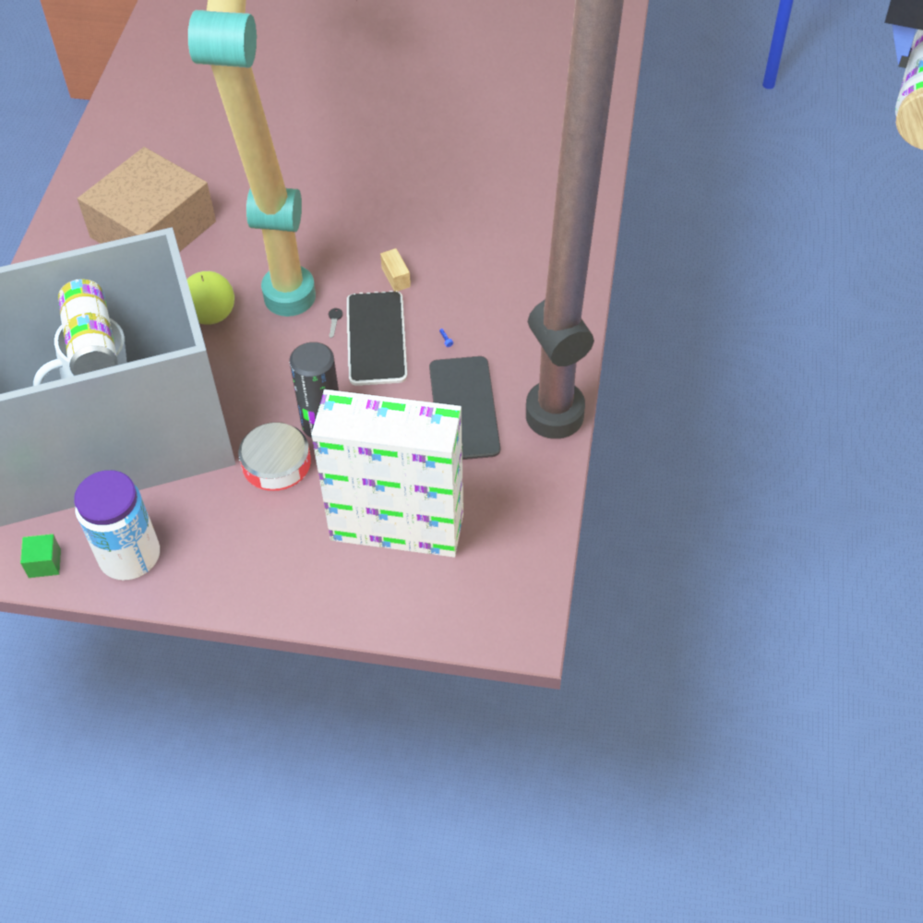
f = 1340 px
Out of the box at pixel (x=148, y=201) and the can at pixel (x=86, y=327), the one further from the camera is the box.
Pixel (x=405, y=859) has a depth from the camera of 2.04 m.
Along the optical axis, pixel (x=113, y=37) lies beyond pixel (x=652, y=869) by 0.88 m.
